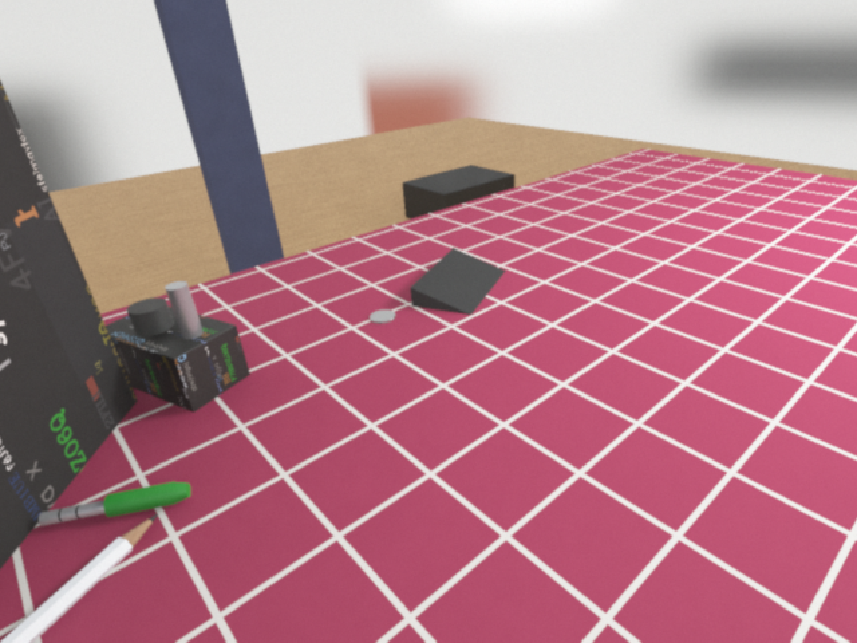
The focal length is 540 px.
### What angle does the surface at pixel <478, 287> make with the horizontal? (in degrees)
18

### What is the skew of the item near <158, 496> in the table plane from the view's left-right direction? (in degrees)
10

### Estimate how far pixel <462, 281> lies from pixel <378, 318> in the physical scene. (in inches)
3.3

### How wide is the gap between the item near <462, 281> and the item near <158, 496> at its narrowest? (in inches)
8.8

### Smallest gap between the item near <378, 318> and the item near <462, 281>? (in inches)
0.7

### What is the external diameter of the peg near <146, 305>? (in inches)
0.9

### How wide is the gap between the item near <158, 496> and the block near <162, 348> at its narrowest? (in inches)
2.8

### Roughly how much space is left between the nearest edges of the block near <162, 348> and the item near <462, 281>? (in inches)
5.5

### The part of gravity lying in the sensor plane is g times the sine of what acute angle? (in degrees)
61

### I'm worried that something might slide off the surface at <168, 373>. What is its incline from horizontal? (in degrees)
90

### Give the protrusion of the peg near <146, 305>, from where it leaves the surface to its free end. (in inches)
0.6

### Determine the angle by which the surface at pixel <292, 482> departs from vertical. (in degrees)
90

